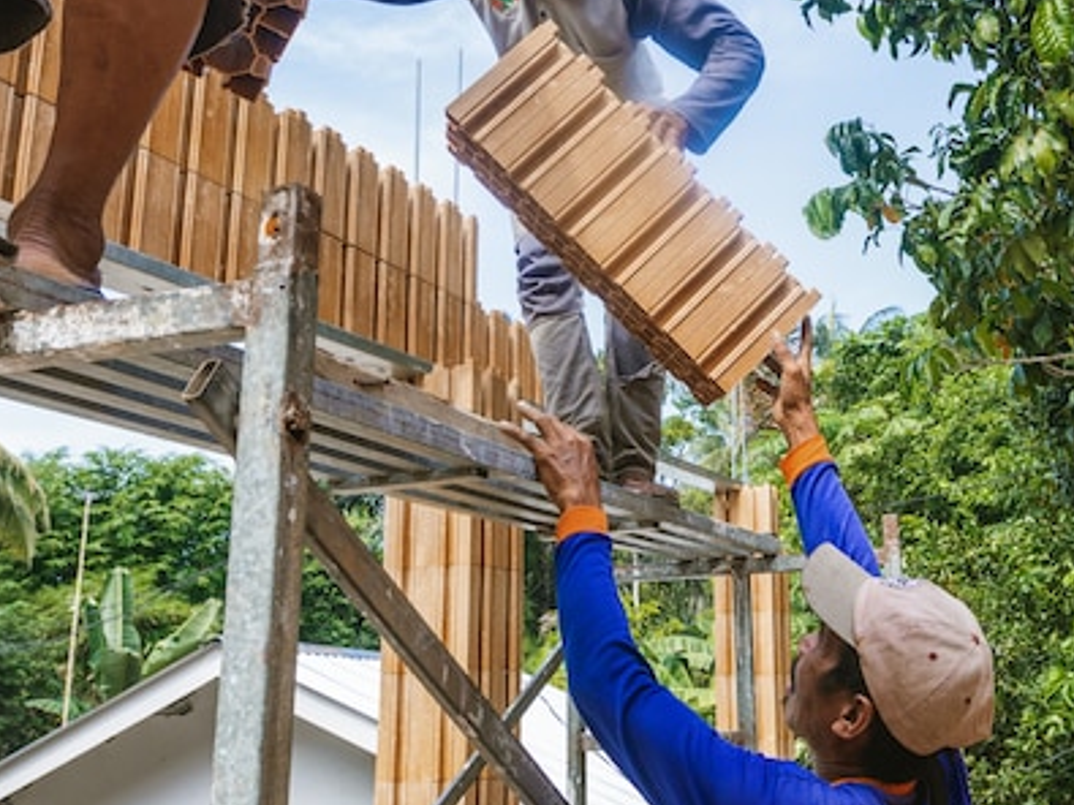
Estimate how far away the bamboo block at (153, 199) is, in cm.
394.7
